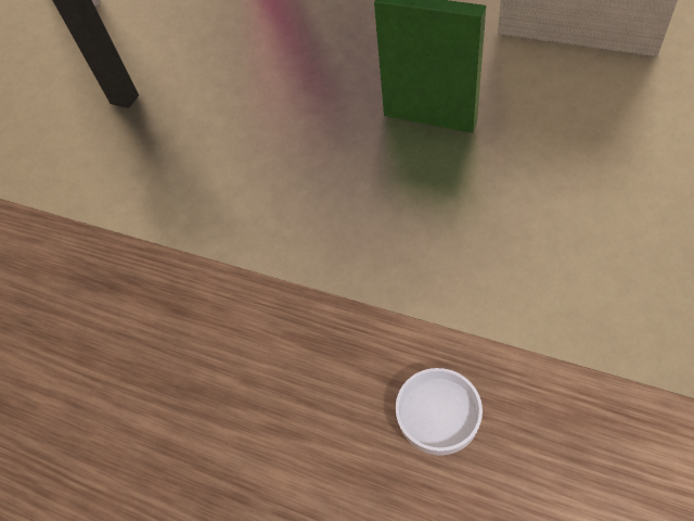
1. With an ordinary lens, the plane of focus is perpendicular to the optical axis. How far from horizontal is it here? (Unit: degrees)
34°
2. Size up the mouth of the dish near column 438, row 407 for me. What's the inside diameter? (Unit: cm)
9.7 cm
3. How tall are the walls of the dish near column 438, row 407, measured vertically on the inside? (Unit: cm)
2.0 cm
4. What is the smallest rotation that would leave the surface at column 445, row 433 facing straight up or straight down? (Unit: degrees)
0°
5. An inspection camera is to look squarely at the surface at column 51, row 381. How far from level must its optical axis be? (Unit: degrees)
90°
